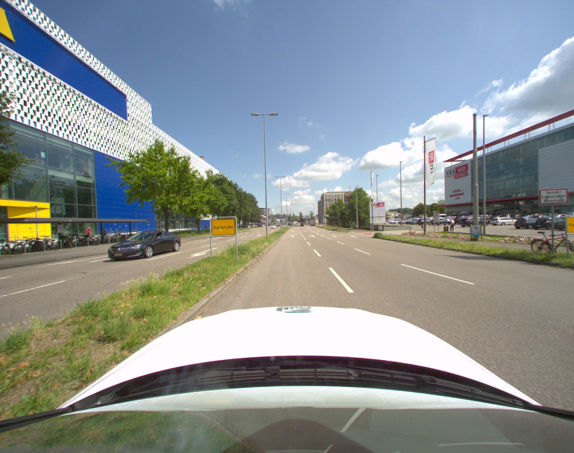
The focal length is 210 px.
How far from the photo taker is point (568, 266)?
24.8ft

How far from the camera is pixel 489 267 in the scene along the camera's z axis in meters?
7.37

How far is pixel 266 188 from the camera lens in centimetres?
2121

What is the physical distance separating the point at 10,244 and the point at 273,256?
803 inches

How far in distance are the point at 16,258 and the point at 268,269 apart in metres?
16.7

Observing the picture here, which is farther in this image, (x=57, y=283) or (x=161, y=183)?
(x=161, y=183)

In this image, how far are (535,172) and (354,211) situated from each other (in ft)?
205

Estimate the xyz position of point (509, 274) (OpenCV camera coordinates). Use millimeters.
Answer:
(6391, 1428, 6296)

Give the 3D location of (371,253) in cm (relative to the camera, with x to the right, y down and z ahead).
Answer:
(423, 148, 1125)

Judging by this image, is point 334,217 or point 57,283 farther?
point 334,217

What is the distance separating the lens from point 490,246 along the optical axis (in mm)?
11846

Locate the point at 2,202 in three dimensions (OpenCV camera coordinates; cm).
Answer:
(-3465, -267, 2578)

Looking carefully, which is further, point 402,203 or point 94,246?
point 402,203

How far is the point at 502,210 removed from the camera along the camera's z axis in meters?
74.1

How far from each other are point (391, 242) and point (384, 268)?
1247cm

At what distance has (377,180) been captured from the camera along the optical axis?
56.2m

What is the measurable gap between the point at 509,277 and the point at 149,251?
48.5 ft

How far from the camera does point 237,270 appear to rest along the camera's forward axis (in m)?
6.50

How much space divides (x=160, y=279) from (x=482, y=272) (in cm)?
892

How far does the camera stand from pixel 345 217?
211 ft

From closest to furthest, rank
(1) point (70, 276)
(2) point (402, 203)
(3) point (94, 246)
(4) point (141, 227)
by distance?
1. (1) point (70, 276)
2. (3) point (94, 246)
3. (2) point (402, 203)
4. (4) point (141, 227)

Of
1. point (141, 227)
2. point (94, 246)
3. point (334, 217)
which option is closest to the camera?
point (94, 246)

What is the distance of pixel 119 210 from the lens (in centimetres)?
4382
